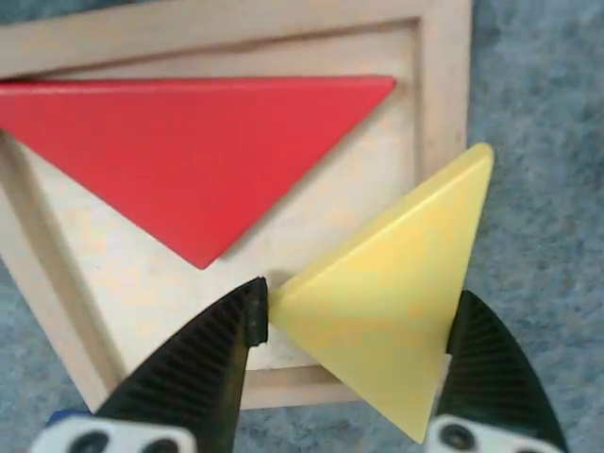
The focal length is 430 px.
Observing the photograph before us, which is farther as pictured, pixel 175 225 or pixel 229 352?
pixel 175 225

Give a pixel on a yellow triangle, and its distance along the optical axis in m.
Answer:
(387, 293), 0.111 m

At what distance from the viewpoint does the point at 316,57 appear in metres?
0.107

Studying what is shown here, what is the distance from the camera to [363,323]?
0.116m

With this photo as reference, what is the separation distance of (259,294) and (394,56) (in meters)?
0.070

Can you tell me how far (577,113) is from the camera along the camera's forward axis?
0.111 meters

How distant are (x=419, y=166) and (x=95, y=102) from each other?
0.087 metres

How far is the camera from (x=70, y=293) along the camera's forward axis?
14.0 cm

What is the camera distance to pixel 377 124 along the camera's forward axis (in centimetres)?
11.5

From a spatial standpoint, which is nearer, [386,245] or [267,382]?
[386,245]

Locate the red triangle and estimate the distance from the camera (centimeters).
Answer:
[199,152], 11.5 centimeters

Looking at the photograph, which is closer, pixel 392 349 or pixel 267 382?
pixel 392 349

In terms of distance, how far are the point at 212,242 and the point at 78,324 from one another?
5.9cm

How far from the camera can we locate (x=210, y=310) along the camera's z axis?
107 mm

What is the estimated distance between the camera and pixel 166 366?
9.1cm

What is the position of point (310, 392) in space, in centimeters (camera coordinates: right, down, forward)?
(0.5, 6.2, 15.7)

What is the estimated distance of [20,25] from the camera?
0.333 ft

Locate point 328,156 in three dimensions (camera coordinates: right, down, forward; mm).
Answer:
(9, -18, 119)

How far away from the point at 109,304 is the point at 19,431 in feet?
0.270
